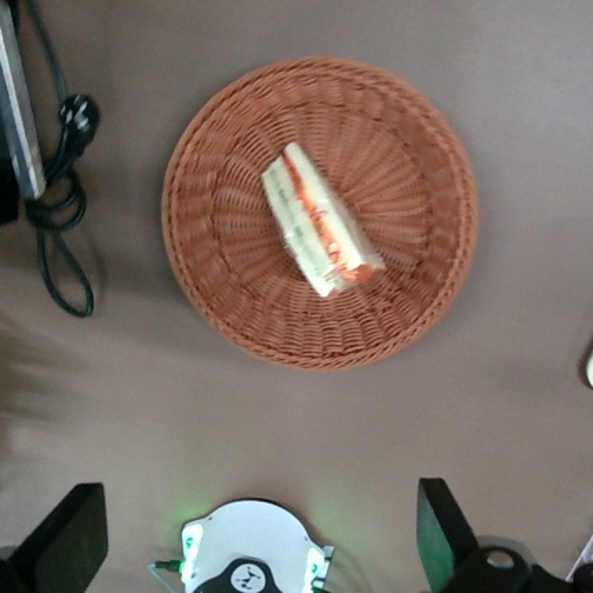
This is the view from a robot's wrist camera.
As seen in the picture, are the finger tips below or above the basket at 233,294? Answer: Below
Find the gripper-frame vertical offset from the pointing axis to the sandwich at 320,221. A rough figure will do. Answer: Up 8 centimeters
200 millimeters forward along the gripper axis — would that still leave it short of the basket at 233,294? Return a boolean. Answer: True
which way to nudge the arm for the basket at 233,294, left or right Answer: Left
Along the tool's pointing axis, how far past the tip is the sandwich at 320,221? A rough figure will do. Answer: 31 centimeters
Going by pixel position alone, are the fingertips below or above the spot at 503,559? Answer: Above
